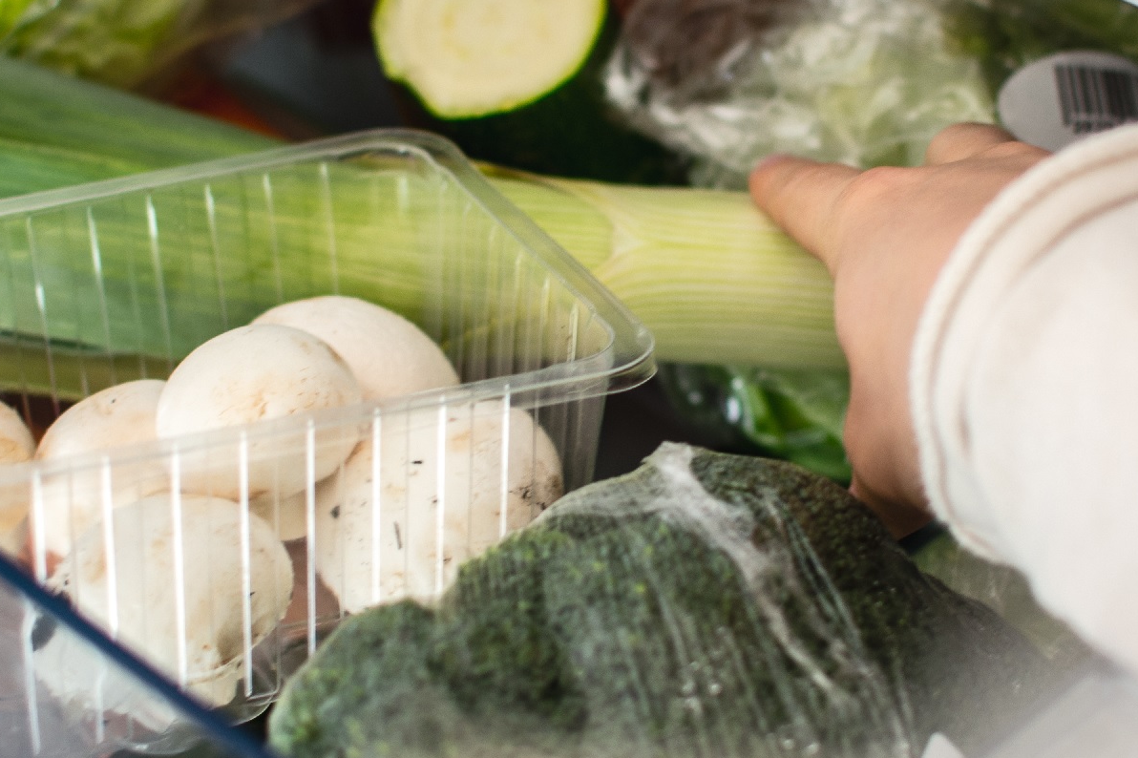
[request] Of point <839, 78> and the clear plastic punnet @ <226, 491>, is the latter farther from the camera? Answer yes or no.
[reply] no
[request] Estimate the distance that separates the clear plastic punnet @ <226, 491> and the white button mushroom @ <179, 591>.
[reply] 2.3 centimeters
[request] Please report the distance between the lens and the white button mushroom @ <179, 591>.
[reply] 39.6 centimeters
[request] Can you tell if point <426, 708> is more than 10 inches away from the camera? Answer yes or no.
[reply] yes
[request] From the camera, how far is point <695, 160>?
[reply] 58.8 centimeters
